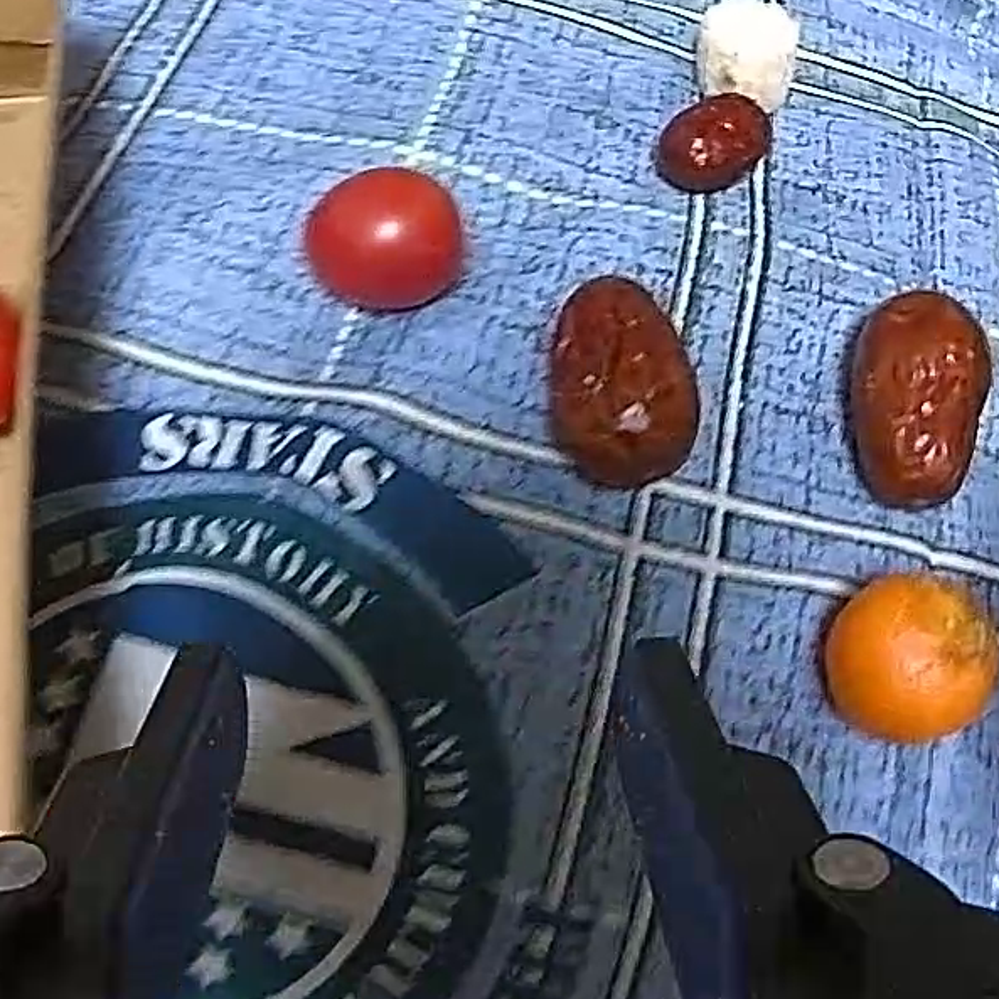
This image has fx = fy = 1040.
1. How wide does the hand have to open to take the dark red date @ (624, 400), in mm? Tell me briefly.
Something like 28 millimetres.
2. Camera distance of the dark red date @ (624, 400), in mm? Tell me briefly.
It's 190 millimetres away.
